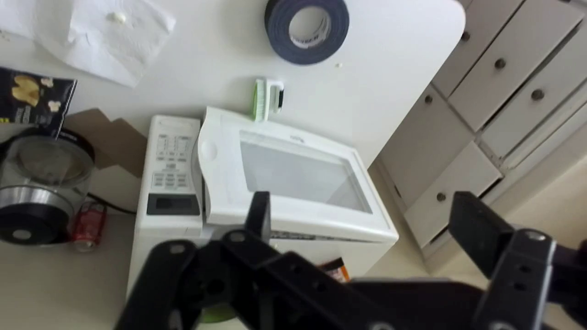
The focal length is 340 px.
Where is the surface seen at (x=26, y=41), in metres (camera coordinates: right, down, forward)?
(-0.460, -0.212, 0.574)

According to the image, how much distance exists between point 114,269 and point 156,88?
1.542ft

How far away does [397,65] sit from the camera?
30.86 inches

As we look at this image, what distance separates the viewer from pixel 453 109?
1318 millimetres

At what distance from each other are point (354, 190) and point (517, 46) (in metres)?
0.832

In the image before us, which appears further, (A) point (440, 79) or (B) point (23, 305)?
(A) point (440, 79)

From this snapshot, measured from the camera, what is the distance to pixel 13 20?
21.60 inches

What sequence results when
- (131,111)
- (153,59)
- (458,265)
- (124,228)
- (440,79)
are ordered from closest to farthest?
(153,59), (131,111), (124,228), (458,265), (440,79)

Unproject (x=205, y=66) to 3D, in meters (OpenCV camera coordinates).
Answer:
(-0.183, -0.202, 0.681)

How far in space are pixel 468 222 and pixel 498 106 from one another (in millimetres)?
1193

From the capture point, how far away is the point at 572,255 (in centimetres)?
11.2

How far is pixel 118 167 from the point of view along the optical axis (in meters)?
0.808

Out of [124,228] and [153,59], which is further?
[124,228]

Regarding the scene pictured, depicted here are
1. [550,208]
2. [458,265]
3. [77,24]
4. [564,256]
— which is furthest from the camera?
[458,265]

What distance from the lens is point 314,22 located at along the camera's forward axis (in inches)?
26.92

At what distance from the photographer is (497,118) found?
3.739 ft

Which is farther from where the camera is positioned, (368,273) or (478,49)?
(478,49)

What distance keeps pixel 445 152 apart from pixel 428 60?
2.011ft

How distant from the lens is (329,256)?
0.708 metres

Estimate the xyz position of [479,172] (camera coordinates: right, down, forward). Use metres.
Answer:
(0.625, 0.020, 1.152)

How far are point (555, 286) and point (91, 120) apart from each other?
79.9 cm

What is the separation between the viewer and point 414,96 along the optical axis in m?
0.862

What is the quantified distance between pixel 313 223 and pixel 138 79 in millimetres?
444
